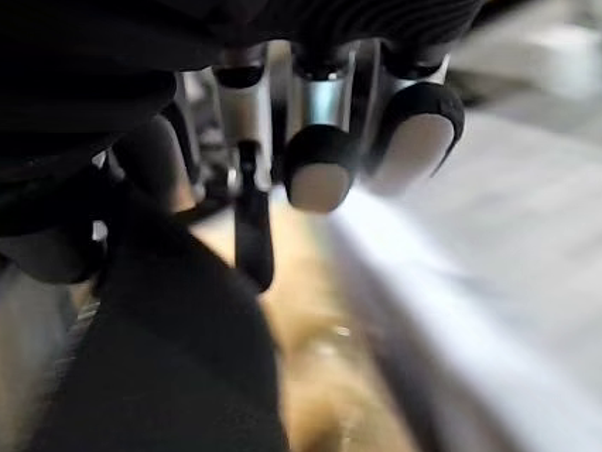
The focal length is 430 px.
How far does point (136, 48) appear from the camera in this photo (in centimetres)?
6.1

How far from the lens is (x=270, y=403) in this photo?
8.8cm

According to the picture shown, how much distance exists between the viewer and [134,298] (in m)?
0.079

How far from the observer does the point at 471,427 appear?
11.8 cm

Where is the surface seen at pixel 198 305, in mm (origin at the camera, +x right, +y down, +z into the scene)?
(-21, 17, 86)

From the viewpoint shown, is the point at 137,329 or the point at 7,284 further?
the point at 7,284

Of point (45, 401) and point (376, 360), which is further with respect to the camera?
point (376, 360)

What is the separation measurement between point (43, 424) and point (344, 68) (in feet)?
0.318

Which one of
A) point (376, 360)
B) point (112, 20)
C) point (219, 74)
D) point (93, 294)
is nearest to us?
point (112, 20)

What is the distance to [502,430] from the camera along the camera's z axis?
11.5 cm

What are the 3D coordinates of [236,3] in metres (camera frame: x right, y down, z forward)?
(-0.010, -0.035, 0.066)

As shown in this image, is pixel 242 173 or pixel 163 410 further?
pixel 242 173

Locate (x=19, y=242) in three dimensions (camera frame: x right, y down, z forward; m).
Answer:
(-0.056, 0.003, 0.081)

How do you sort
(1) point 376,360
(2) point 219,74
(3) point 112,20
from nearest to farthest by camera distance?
(3) point 112,20
(2) point 219,74
(1) point 376,360

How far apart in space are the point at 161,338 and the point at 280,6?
0.217 ft

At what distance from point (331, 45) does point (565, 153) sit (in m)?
1.057

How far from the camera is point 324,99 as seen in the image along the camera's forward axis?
114mm

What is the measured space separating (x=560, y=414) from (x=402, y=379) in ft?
0.134

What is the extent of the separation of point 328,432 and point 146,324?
0.081 meters

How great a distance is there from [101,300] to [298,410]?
0.088 metres

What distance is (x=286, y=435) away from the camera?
0.093 metres

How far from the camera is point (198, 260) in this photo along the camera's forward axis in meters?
0.092

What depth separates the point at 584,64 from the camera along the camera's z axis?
108.4 centimetres
